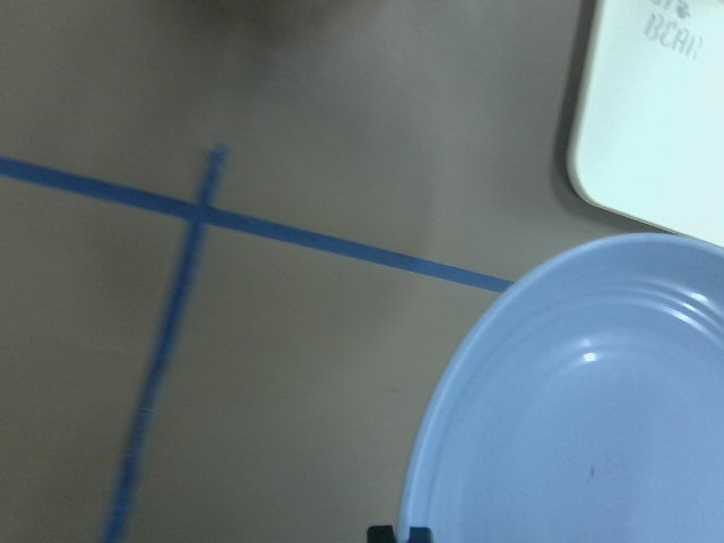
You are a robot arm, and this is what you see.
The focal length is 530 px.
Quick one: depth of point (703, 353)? Around 201 millimetres.
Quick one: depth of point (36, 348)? Around 269 millimetres.
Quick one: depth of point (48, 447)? Around 271 millimetres.
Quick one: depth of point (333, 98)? Around 324 millimetres.
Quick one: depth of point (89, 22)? Around 273 millimetres.
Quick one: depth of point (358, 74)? Around 329 millimetres.
